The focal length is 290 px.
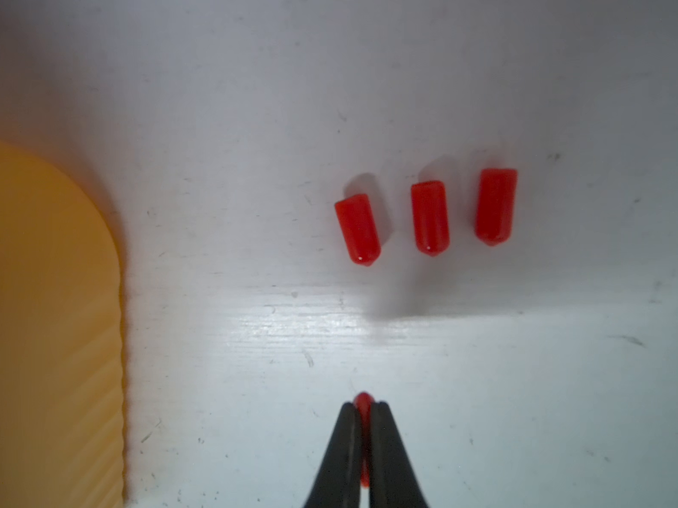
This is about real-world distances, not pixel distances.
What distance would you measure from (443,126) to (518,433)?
12.9cm

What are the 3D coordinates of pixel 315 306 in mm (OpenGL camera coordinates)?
(-9, -20, -122)

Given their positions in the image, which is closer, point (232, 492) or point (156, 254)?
point (156, 254)

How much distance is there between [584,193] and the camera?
91 mm

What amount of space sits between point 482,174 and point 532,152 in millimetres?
17

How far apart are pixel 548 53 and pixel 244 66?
9.5cm

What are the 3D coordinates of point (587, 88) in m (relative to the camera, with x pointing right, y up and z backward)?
(0.077, 0.048, -0.082)

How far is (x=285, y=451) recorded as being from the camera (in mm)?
152

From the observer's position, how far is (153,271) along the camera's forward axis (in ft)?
0.42

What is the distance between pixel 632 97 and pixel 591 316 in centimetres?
7.1

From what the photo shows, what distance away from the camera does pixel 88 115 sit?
112 mm

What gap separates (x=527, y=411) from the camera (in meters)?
0.12

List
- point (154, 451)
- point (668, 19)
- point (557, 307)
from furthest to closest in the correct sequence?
point (154, 451)
point (557, 307)
point (668, 19)

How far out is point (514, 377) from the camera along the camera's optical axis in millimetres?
117

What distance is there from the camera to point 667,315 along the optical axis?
3.87 inches

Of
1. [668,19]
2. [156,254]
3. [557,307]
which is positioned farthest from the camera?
[156,254]

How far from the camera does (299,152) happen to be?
0.10m

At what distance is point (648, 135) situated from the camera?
0.08 metres

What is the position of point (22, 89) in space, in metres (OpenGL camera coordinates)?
(-0.113, 0.055, -0.113)

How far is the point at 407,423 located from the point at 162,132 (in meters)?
0.15

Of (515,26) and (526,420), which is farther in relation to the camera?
(526,420)

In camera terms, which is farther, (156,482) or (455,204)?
(156,482)

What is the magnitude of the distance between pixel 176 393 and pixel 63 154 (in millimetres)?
108
